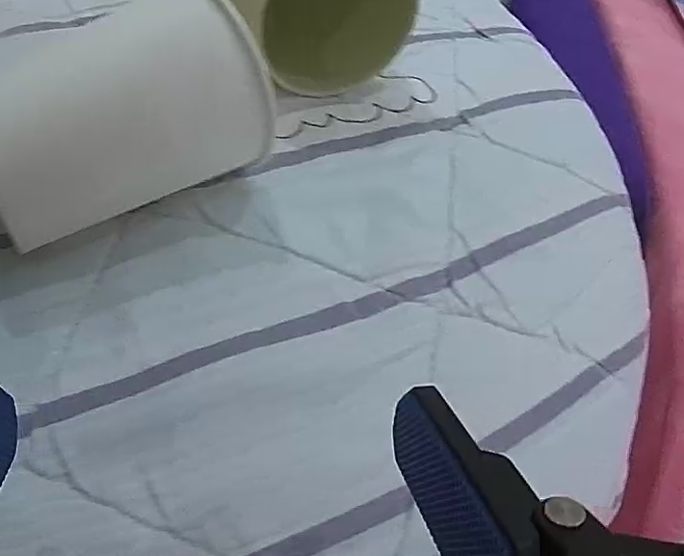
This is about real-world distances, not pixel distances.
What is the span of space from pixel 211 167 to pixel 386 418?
0.092m

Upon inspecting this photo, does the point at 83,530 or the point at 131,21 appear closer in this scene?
the point at 83,530

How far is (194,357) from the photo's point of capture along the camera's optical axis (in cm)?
16.4

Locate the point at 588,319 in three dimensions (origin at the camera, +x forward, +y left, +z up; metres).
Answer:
(0.210, -0.094, -0.016)

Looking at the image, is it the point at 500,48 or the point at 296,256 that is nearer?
the point at 296,256

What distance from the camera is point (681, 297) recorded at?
1.571 ft

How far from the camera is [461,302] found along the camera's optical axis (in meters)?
0.199

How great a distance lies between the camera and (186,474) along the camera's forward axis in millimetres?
144

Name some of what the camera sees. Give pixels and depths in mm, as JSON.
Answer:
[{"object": "striped table cover", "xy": [310, 312], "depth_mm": 182}]

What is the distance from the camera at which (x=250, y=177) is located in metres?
0.209

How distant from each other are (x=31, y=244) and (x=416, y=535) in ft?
0.445

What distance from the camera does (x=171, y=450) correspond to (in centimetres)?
14.7

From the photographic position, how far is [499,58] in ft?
0.996

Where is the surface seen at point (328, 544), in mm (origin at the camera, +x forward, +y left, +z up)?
(143, 1, -68)

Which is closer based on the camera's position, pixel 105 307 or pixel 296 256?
pixel 105 307

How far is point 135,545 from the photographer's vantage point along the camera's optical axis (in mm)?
130

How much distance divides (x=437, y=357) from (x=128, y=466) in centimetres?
9.7

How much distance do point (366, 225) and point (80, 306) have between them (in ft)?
0.329
